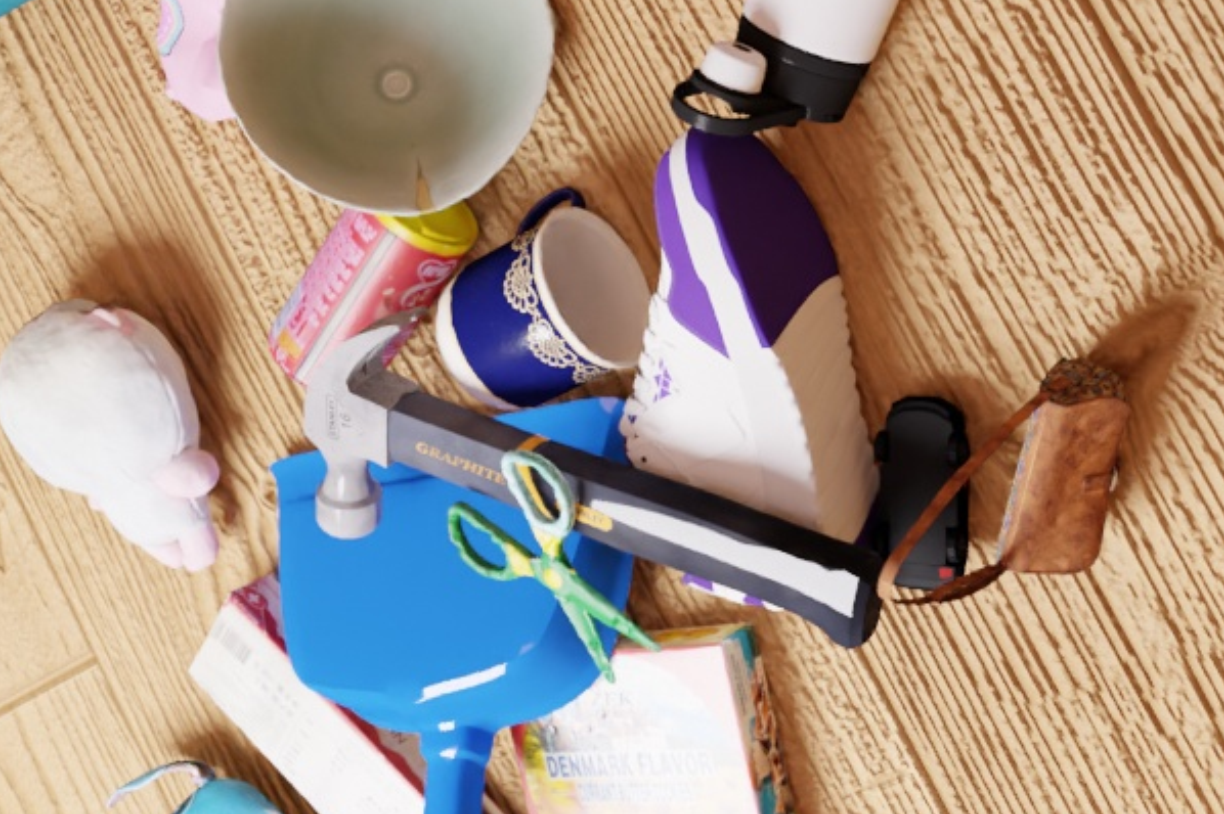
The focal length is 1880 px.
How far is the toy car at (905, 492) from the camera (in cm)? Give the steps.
Edges: (922, 394), (917, 590)
True size parallel to the image plane ≈ 9.2 cm
Size in pixels = √((922 − 917)² + (590 − 394)²) = 196 px
Depth = focal length × true size / size in pixels = 1880 × 9.2 / 196 = 88.2 cm
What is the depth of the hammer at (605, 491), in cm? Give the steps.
Edges: (309, 439), (879, 560)
True size parallel to the image plane ≈ 27.9 cm
Size in pixels = √((879 − 309)² + (560 − 439)²) = 583 px
Depth = focal length × true size / size in pixels = 1880 × 27.9 / 583 = 90.0 cm
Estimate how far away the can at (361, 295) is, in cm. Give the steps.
Edges: (269, 341), (469, 207)
True size parallel to the image plane ≈ 12.9 cm
Size in pixels = √((469 − 269)² + (341 − 207)²) = 241 px
Depth = focal length × true size / size in pixels = 1880 × 12.9 / 241 = 100.6 cm
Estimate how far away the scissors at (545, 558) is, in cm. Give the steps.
Edges: (449, 509), (614, 679)
True size parallel to the image plane ≈ 11.2 cm
Size in pixels = √((614 − 449)² + (679 − 509)²) = 237 px
Depth = focal length × true size / size in pixels = 1880 × 11.2 / 237 = 88.8 cm
